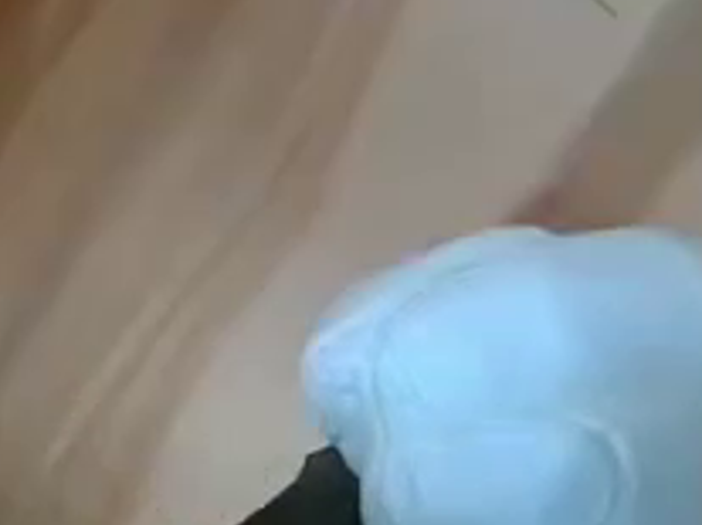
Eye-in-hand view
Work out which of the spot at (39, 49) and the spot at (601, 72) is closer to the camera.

The spot at (601, 72).

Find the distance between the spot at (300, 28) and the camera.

Roughly 14.3 cm.

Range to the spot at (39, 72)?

Roughly 15.6 cm.

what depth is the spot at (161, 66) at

Roughly 15.0 cm.

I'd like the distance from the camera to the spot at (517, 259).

Roughly 9.3 cm.

